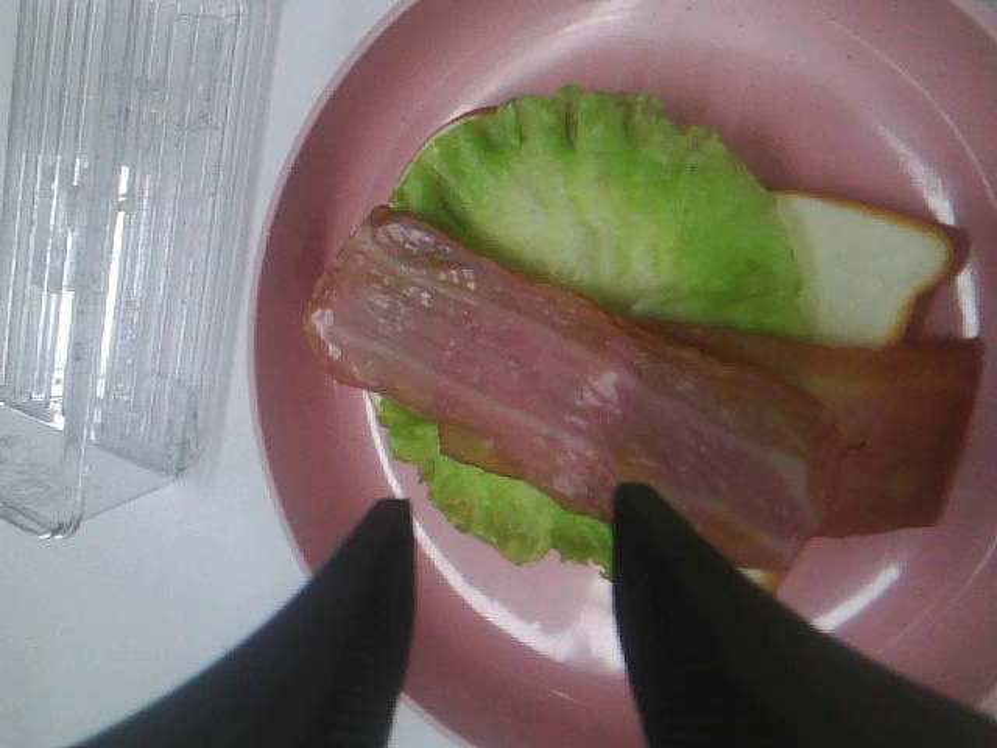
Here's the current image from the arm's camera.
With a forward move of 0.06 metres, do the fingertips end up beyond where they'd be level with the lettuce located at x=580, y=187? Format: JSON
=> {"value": false}
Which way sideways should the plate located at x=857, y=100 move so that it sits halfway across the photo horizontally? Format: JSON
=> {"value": "left"}
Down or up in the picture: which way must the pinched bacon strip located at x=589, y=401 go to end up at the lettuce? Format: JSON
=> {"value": "up"}
